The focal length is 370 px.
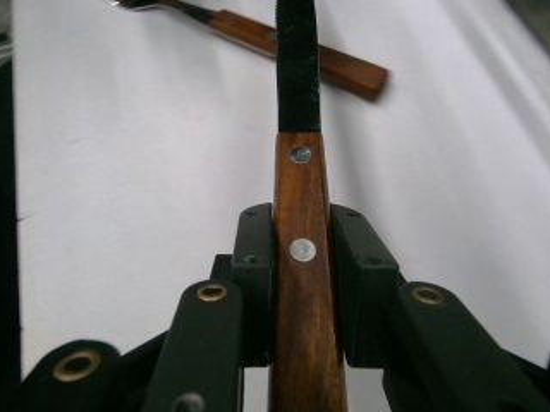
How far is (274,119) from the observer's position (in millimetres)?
180

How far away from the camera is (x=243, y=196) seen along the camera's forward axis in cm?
16.5

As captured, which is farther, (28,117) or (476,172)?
(28,117)

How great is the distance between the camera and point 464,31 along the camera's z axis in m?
0.193

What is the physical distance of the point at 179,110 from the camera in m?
0.185

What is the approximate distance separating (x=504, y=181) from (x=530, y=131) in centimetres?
2.9

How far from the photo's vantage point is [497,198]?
15.8 cm

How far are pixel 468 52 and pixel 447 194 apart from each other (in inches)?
3.15

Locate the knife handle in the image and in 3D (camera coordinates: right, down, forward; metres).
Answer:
[301, 284], at (0.005, 0.015, 0.072)

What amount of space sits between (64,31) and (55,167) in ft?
0.300

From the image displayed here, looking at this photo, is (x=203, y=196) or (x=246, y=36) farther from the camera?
(x=246, y=36)

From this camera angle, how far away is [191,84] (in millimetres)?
191

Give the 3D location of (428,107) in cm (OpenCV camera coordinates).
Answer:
(7.2, -4.6, 17.7)

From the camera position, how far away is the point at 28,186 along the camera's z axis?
17.4 centimetres

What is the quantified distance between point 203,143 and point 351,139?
0.227ft

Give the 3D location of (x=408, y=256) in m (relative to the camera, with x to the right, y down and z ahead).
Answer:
(0.053, 0.020, 0.151)

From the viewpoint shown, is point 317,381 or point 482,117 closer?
point 317,381

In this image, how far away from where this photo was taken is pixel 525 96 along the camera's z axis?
17.6 cm
